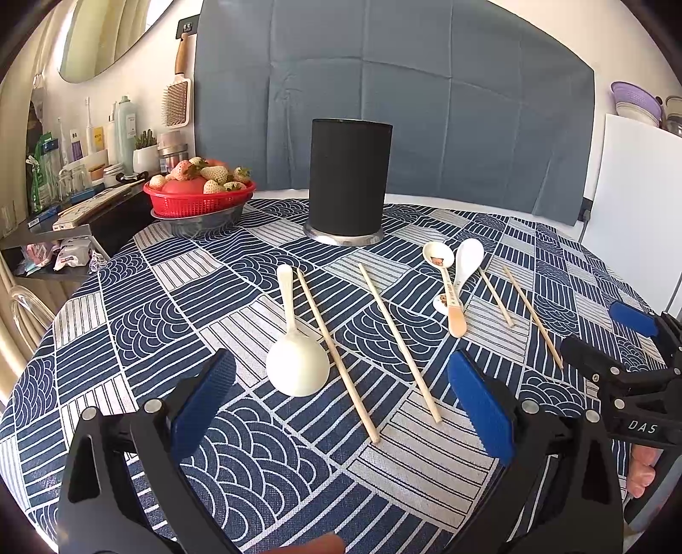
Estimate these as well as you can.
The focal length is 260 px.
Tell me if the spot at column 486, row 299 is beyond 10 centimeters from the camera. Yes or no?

yes

